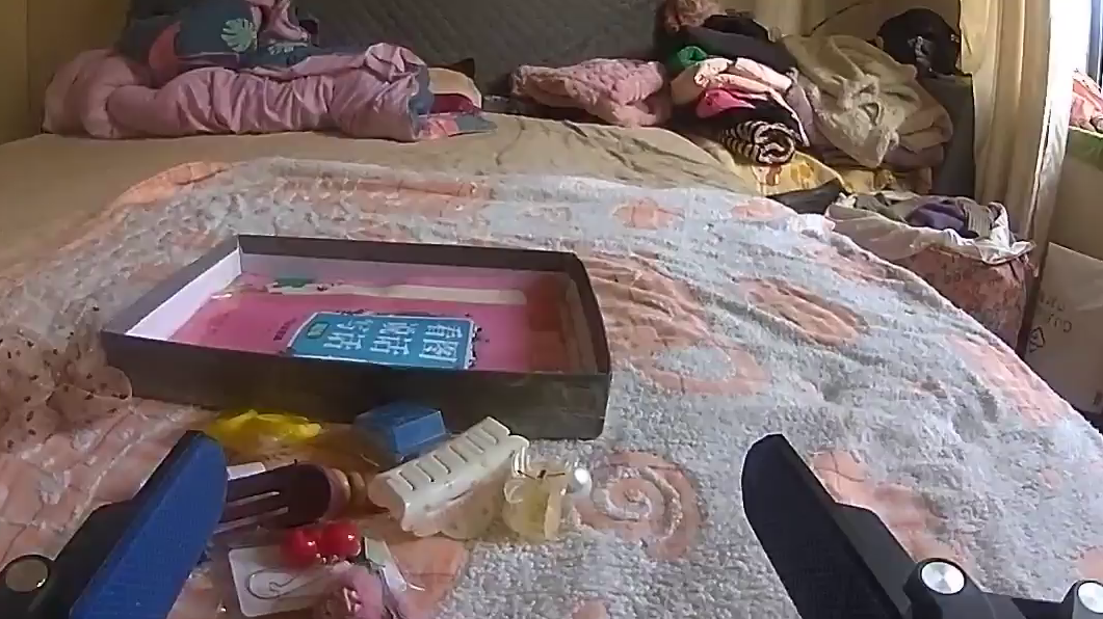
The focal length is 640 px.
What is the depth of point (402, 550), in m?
0.26
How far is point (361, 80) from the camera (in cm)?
148.1
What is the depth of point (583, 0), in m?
2.14
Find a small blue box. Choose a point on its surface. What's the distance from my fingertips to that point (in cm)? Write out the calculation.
Where the fingertips would meet: at (490, 439), depth ≈ 12.9 cm
Small blue box: at (399, 427), depth ≈ 29.1 cm
Forward = object depth - fingertip depth = 29.1 - 12.9 = 16.2 cm
Right of the fingertips ≈ -4.1 cm
Down from the fingertips ≈ 4.0 cm
Distance = √(forward² + right² + down²) = √(16.2² + (-4.1)² + 4.0²) = 17.2 cm
